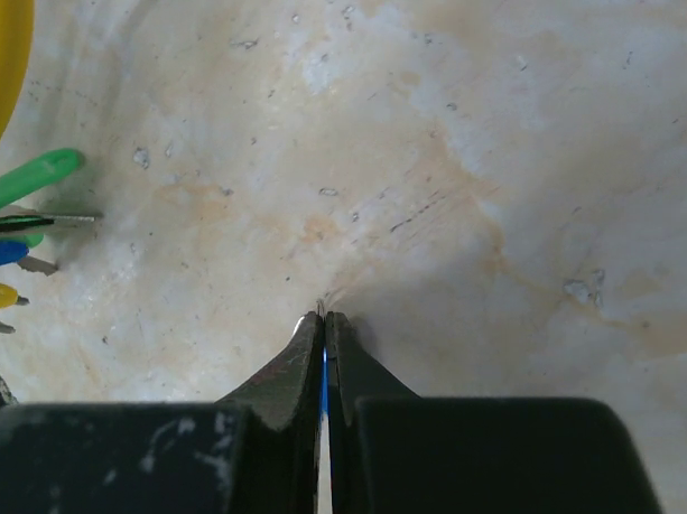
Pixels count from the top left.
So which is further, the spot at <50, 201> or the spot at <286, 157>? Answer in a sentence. I'd go with the spot at <50, 201>.
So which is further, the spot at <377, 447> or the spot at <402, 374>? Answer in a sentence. I'd go with the spot at <402, 374>.
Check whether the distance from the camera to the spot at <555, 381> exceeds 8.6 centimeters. yes
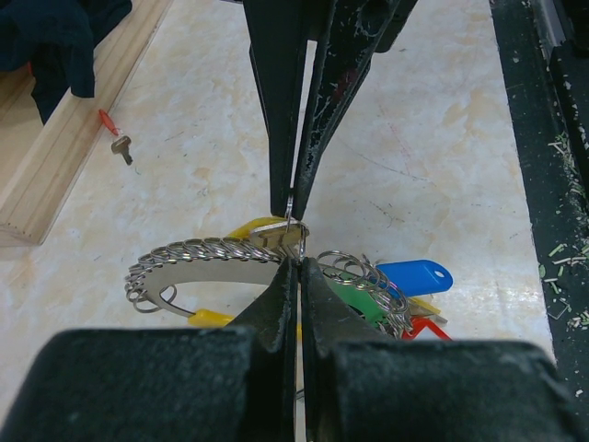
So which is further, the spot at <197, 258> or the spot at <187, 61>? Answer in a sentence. I'd go with the spot at <187, 61>.
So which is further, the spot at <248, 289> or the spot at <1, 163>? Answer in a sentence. I'd go with the spot at <1, 163>.
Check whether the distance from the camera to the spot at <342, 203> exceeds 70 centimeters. no
